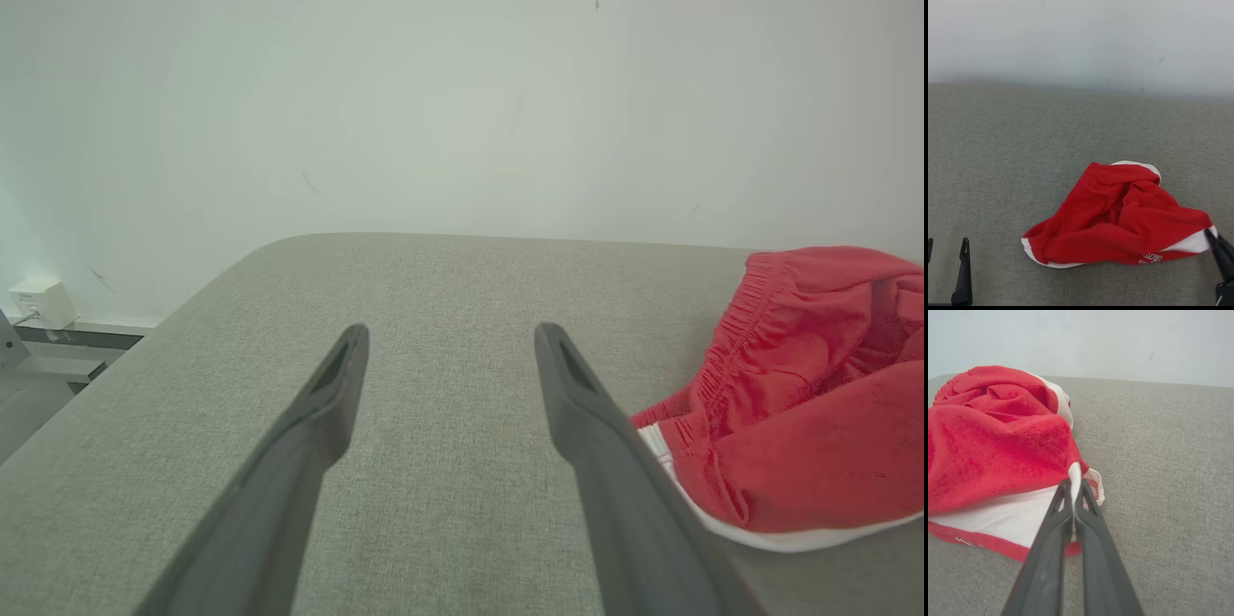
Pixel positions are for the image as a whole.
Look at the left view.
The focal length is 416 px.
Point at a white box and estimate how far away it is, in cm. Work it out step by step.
Pixel: (39, 302)
Endpoints: (30, 279), (59, 328)
Size in pixels = √((59 − 30)² + (328 − 279)²) = 57 px
True size ≈ 11.4 cm
Distance from the camera = focal length × true size / size in pixels = 416 × 11.4 / 57 = 83.2 cm
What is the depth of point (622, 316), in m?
0.324
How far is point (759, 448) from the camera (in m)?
0.176
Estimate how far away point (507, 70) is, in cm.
54.4
